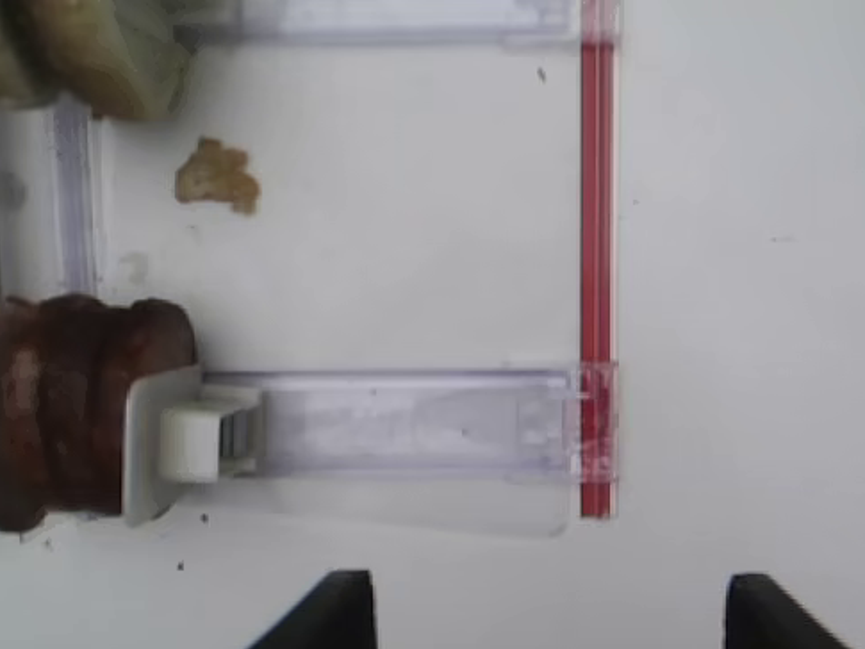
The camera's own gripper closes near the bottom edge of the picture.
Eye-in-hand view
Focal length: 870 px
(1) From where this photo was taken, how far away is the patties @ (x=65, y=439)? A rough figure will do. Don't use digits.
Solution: Twenty-three centimetres
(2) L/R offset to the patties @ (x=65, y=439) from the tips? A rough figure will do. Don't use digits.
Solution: Left: thirteen centimetres
